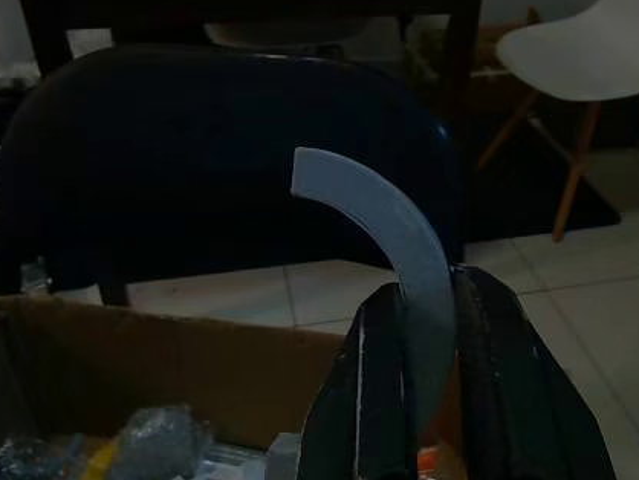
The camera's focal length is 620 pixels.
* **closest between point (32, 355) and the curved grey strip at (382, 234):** The curved grey strip at (382, 234).
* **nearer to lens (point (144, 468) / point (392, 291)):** Point (392, 291).
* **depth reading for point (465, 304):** 9.4 cm.
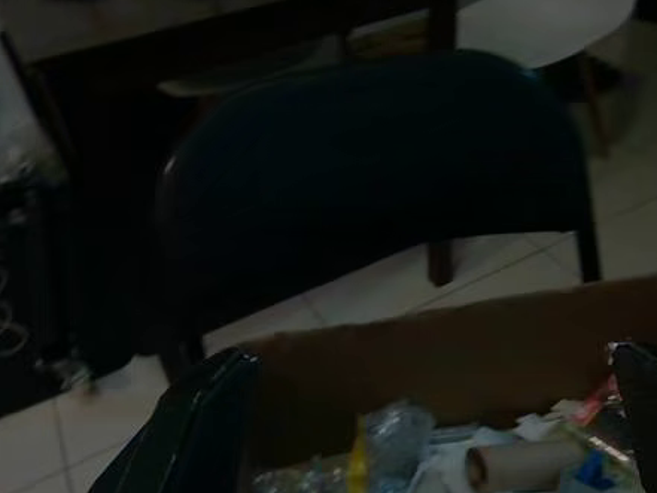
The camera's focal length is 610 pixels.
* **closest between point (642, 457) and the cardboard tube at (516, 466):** Point (642, 457).
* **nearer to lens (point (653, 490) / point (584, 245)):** Point (653, 490).
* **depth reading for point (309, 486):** 52.4 cm.
